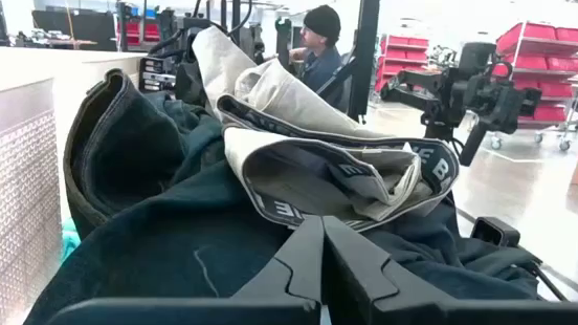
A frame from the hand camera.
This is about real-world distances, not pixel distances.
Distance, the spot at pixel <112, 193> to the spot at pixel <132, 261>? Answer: About 2.5 inches apart.
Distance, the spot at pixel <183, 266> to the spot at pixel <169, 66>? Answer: About 18.7 inches apart.
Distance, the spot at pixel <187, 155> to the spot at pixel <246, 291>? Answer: About 10.1 inches apart.
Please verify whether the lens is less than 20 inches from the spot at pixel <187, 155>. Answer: yes
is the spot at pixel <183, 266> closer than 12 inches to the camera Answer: yes
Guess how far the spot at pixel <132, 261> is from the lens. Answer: 8.2 inches.
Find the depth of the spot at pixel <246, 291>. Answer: Its depth is about 2.4 inches.
